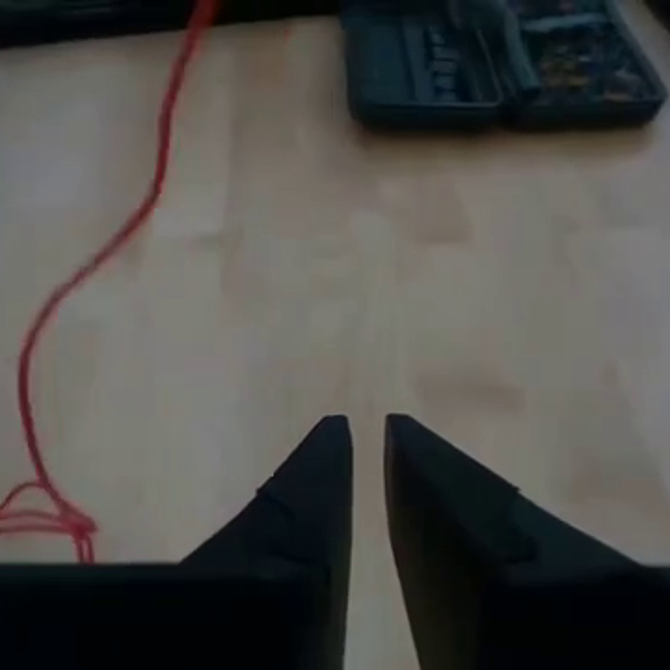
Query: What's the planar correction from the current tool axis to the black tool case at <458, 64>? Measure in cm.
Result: 8.3 cm to the right, 8.4 cm up
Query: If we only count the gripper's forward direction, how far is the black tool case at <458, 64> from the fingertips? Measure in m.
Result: 0.319 m
